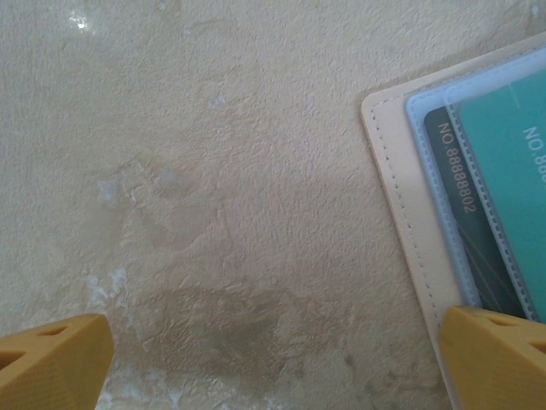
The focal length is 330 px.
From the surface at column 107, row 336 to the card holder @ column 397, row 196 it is 9.3 centimetres.
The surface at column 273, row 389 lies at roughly 10.1 centimetres from the camera.
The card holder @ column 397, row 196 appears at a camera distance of 9.8 centimetres.
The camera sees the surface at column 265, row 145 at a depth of 10.1 centimetres.
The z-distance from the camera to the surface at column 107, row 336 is 9.4 centimetres.
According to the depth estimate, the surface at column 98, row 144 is 10.6 centimetres from the camera.
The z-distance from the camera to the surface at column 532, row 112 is 8.5 centimetres.
